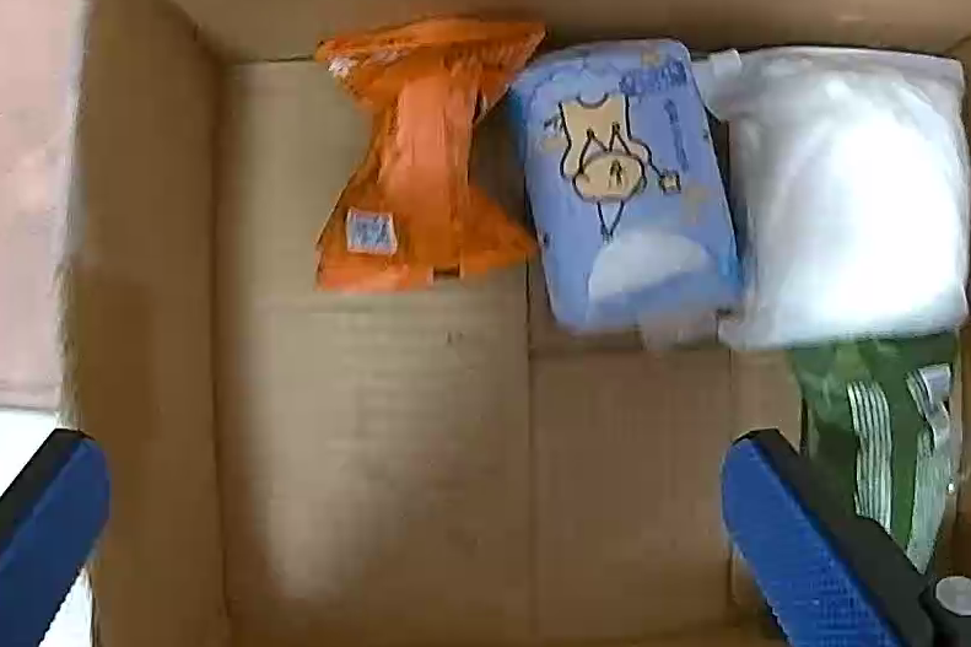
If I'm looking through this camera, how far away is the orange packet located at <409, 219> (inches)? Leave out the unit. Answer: 9.7
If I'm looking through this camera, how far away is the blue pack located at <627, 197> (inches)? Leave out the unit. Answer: 10.2
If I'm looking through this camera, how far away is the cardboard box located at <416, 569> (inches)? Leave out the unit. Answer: 10.8
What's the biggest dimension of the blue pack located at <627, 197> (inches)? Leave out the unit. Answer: 4.0
